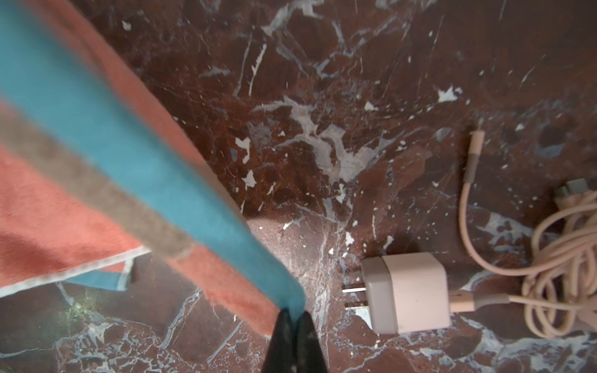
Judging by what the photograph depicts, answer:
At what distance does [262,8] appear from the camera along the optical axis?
152 millimetres

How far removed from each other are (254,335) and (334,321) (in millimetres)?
64

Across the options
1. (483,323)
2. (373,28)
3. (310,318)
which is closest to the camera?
(310,318)

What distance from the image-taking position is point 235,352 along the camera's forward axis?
0.185 meters

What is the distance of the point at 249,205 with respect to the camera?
0.553ft

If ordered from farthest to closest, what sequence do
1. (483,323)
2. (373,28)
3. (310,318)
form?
(483,323) → (373,28) → (310,318)

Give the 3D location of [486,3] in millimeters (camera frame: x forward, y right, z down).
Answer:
(149, 116, -106)

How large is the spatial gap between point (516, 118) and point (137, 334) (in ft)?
1.039

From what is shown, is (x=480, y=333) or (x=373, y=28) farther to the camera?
(x=480, y=333)

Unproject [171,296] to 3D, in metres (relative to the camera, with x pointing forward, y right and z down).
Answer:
(0.180, -0.101, 0.081)

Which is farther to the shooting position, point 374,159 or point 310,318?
point 374,159

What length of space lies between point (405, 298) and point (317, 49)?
0.159 metres

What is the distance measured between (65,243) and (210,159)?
10.2 cm

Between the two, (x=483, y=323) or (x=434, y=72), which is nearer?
(x=434, y=72)

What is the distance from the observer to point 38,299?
18.4cm

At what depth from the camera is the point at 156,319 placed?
18.3 centimetres

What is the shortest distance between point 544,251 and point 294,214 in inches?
6.48

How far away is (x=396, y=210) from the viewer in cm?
16.7

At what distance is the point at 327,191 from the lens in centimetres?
16.6

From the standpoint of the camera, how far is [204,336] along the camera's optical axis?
0.183m

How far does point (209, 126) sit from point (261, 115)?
3.8 cm

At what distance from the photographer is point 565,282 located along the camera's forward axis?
0.153 meters

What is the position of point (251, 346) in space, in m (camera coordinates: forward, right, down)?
(0.184, -0.038, 0.120)
